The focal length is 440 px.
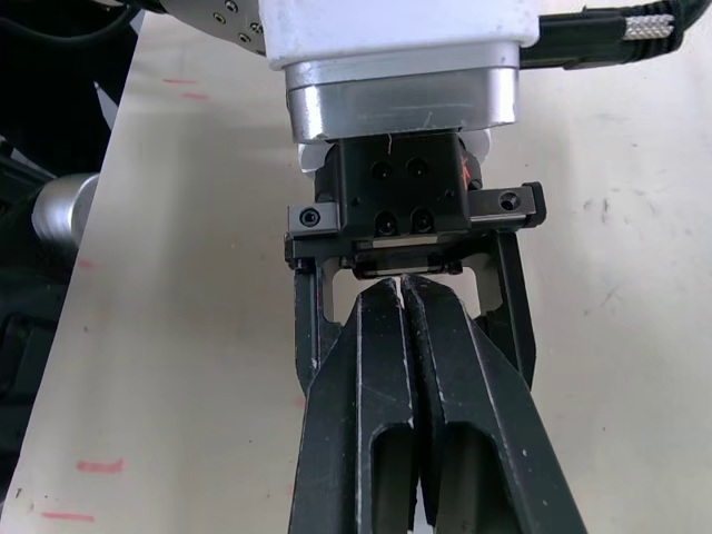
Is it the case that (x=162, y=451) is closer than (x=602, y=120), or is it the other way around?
(x=162, y=451)

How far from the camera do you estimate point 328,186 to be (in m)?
0.122

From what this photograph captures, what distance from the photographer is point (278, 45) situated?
0.067 meters

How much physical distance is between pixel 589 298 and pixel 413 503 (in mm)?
171

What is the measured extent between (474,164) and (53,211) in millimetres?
300

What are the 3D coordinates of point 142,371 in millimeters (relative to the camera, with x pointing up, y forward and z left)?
(-45, 190, 94)

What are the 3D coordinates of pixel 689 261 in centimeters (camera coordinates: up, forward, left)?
(0.3, 20.8, -16.1)

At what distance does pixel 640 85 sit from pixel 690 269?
0.114 meters

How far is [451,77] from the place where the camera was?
6.9 centimetres

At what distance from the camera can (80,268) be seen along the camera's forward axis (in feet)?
0.678

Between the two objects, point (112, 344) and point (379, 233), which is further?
point (112, 344)

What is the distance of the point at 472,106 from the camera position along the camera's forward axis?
0.069 meters

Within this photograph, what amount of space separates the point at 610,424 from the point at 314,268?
0.148 meters

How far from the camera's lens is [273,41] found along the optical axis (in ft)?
0.219

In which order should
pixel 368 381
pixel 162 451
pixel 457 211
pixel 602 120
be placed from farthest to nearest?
pixel 602 120 > pixel 162 451 > pixel 457 211 > pixel 368 381

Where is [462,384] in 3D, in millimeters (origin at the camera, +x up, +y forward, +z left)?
(-16, 61, -15)

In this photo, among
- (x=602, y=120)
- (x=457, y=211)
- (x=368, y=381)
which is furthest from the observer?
(x=602, y=120)

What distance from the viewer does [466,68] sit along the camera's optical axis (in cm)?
6.8

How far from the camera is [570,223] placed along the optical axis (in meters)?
0.214

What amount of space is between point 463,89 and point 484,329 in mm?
76

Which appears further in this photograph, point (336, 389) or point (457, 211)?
point (457, 211)

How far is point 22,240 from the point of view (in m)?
0.295

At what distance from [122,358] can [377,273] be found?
125 millimetres
